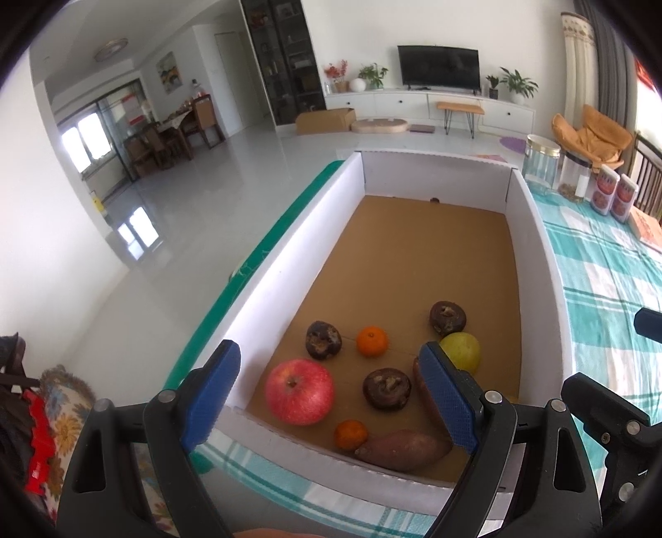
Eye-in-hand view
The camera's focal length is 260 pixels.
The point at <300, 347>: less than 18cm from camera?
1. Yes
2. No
2. No

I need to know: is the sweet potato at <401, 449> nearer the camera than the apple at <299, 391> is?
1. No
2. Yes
2. Yes

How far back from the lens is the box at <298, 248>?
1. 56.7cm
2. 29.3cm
2. 29.3cm

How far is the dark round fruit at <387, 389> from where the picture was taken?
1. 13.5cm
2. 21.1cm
2. 21.1cm

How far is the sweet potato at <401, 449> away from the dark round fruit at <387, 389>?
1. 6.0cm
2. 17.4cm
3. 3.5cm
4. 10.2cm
1. 6.0cm

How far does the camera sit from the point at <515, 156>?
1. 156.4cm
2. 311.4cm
1. 156.4cm

